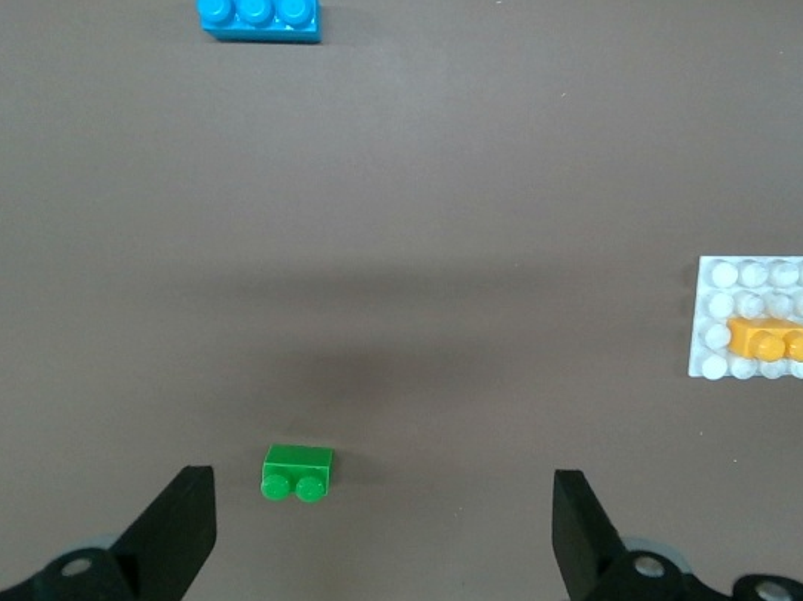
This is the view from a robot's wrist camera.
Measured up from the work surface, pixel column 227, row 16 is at 0.044 metres.
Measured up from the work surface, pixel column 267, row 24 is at 0.040 metres.
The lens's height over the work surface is 0.544 metres.
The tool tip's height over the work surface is 0.394 metres.
